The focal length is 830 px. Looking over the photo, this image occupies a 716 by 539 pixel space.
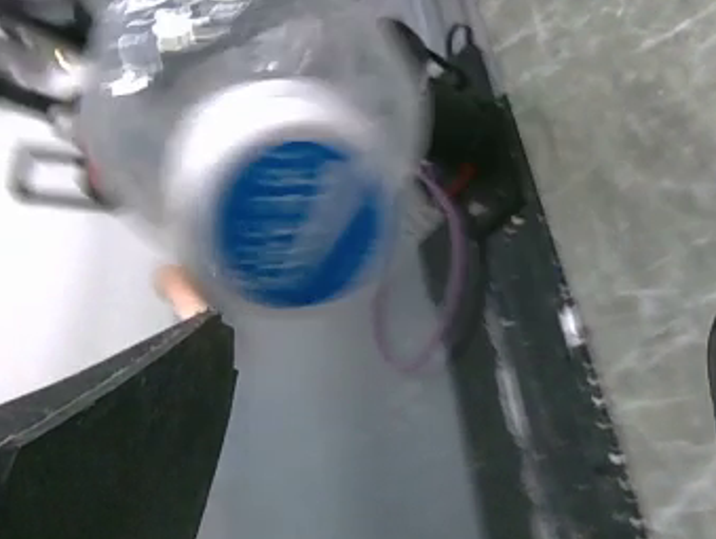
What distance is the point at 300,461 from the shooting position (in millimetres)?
754

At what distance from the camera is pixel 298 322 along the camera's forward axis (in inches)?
32.96

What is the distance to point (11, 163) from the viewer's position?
2.364m

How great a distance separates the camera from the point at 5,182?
8.376 ft

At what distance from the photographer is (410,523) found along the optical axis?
0.600 m

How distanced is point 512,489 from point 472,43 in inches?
15.76

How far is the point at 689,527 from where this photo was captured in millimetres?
412

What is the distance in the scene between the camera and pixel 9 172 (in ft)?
8.311

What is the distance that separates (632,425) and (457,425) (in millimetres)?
153

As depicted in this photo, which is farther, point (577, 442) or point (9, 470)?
point (577, 442)

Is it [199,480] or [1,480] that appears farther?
[199,480]

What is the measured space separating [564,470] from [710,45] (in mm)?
282

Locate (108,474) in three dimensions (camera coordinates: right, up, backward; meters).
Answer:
(-0.030, -0.025, -0.110)

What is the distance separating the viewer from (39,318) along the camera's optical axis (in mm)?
2580

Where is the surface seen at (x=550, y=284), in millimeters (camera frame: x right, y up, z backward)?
(130, -10, -553)

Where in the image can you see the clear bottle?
[214,72]

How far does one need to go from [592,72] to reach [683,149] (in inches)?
4.81

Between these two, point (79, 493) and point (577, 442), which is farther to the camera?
point (577, 442)
